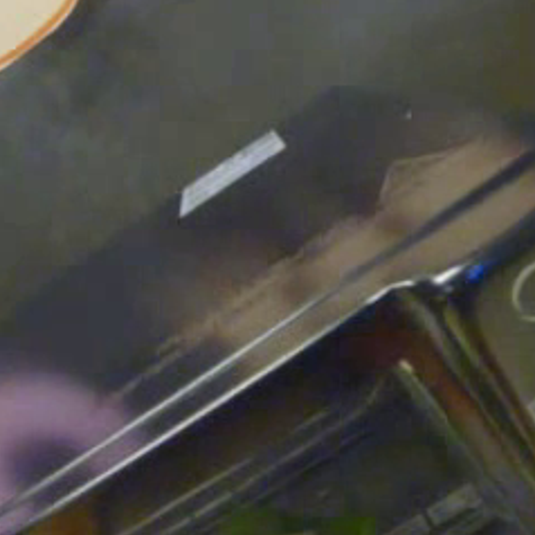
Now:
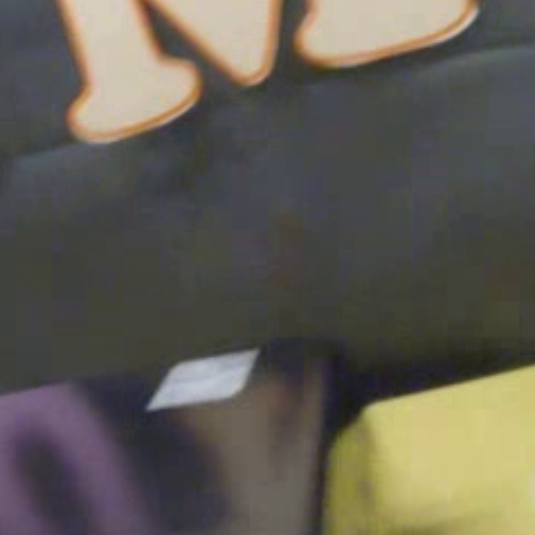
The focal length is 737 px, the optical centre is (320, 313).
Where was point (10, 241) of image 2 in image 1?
out of view
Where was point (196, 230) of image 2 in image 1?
[131, 136]
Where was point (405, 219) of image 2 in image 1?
[344, 51]
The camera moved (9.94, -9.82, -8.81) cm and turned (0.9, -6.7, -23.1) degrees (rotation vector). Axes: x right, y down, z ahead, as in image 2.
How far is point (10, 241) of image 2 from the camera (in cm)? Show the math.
In image 1: out of view, so can't triangulate
Depth ≈ 66.9 cm
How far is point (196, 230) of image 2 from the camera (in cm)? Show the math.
In image 1: (131, 136)
Lens distortion: too large to triangulate
Depth ≈ 65.5 cm
